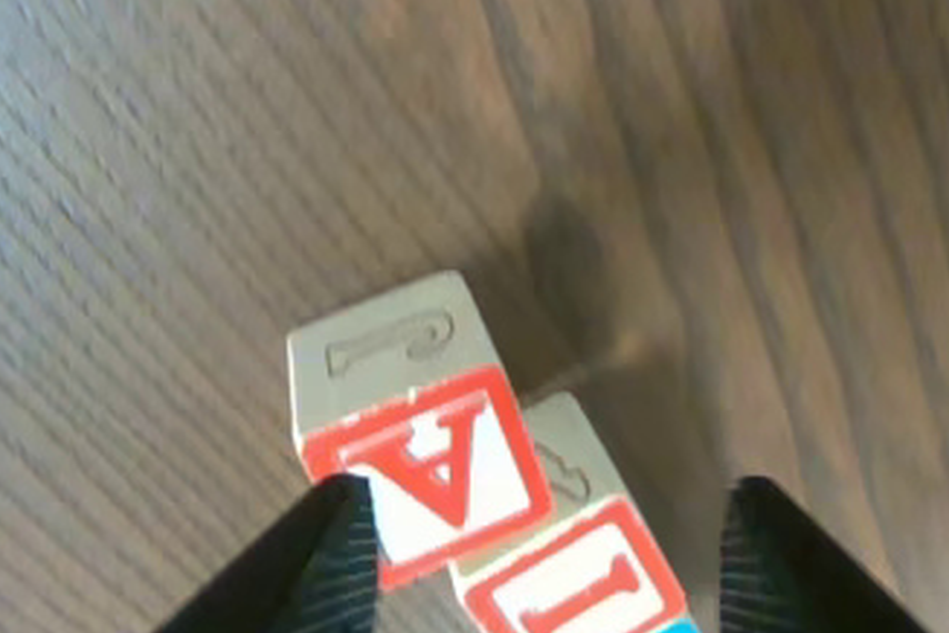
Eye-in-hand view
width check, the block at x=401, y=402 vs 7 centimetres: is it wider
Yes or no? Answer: No
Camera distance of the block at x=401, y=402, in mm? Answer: 129 millimetres
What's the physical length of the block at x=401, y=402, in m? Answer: 0.041 metres
